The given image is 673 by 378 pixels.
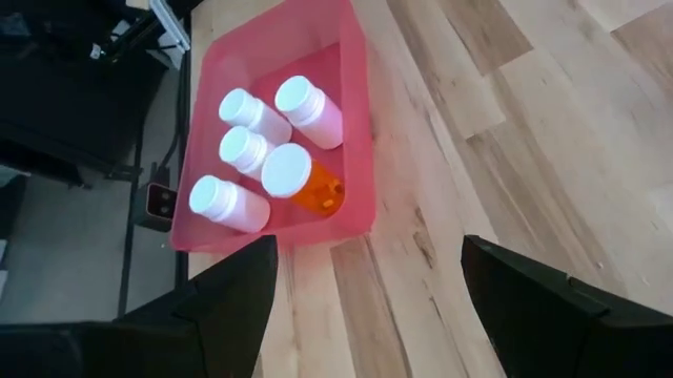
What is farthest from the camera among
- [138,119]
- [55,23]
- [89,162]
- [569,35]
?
[138,119]

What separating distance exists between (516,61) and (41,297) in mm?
3191

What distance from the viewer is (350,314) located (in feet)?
0.900

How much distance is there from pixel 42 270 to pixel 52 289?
286 mm

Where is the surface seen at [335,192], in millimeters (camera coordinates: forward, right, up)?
(314, -6, -3)

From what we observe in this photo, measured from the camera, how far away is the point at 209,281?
0.238 feet

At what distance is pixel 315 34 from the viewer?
0.387m

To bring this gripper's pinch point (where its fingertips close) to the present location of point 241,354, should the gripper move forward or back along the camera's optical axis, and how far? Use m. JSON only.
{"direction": "back", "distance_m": 0.032}

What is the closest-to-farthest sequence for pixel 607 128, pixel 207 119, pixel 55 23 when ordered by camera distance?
1. pixel 607 128
2. pixel 207 119
3. pixel 55 23

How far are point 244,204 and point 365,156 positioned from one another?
11.9cm

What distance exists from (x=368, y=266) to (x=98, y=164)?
100.46 inches

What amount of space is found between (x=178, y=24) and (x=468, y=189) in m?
0.575

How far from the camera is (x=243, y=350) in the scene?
0.079 meters

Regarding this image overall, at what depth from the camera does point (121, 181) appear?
2.372 metres

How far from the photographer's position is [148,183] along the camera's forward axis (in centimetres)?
39.7

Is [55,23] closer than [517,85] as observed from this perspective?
No

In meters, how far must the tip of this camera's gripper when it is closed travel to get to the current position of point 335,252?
0.196

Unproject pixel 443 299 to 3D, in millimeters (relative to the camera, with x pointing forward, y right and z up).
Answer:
(244, 72, -79)

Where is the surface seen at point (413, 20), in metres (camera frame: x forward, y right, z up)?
(0.351, 0.074, 0.175)

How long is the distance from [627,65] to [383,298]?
242 mm

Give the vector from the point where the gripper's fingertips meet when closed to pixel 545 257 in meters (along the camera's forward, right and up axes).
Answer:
(0.113, 0.122, -0.026)

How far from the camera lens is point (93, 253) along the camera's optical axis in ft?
7.277

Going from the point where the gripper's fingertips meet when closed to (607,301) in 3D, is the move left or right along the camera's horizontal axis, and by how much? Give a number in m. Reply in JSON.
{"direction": "right", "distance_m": 0.040}

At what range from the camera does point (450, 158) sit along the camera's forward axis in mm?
279

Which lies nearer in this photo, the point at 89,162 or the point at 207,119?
the point at 207,119

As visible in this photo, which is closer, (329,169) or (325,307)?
(325,307)

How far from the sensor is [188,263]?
0.390 m
